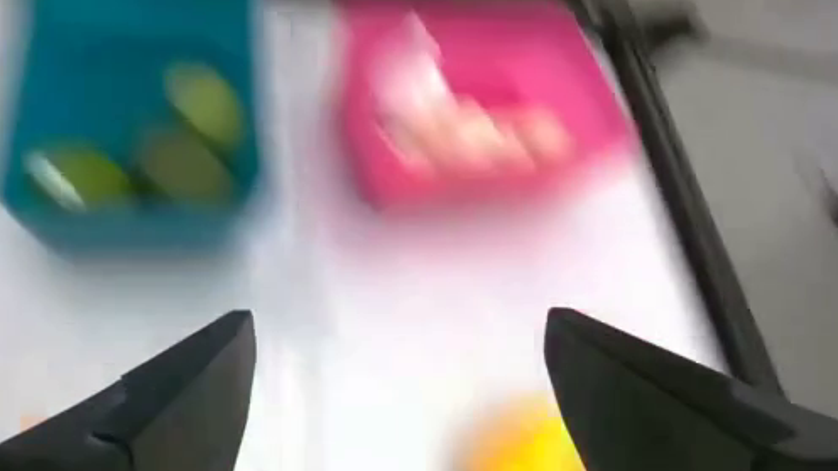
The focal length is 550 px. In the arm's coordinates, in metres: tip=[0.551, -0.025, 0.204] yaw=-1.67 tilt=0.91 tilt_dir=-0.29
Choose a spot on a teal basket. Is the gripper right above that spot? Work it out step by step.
Teal basket: pixel (139, 4)
Spot straight below the gripper: (276, 465)
Error right in the image ≈ -0.113 m
Error up in the image ≈ 0.265 m
Image right, in the arm's axes = (cos(yaw), sin(yaw)) = (cos(-1.67), sin(-1.67)) = (-0.099, -0.995)
Image up, in the arm's axes = (-sin(yaw), cos(yaw)) = (0.995, -0.099)
Move = error right × image right + error up × image up = -0.113 × (-0.099, -0.995) + 0.265 × (0.995, -0.099) = (0.275, 0.086) m
Target = tip + move = (0.551, -0.025) + (0.275, 0.086) = (0.826, 0.061) m
Length of the move = √(0.275² + 0.086²) = 0.288 m
Lined up (within 0.02 m)? 0.288 ≥ 0.02, so no
